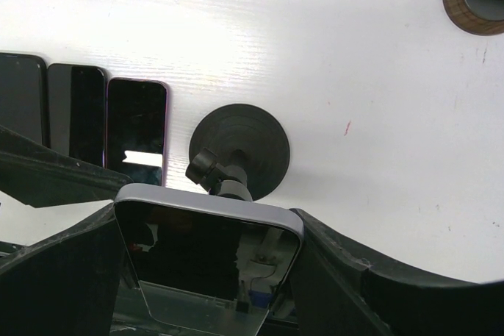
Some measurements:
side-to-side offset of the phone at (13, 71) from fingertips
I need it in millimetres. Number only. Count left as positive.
226

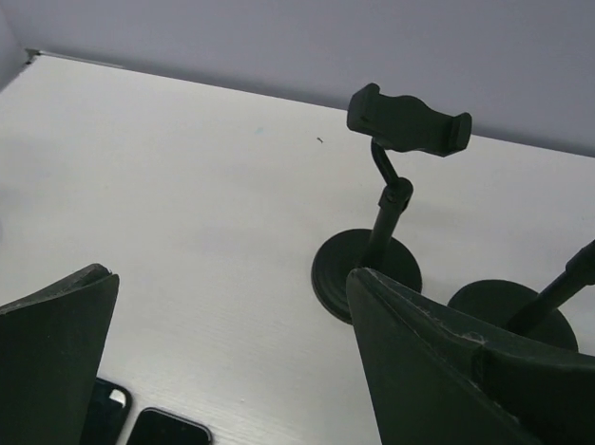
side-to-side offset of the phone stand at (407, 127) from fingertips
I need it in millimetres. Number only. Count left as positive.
-115

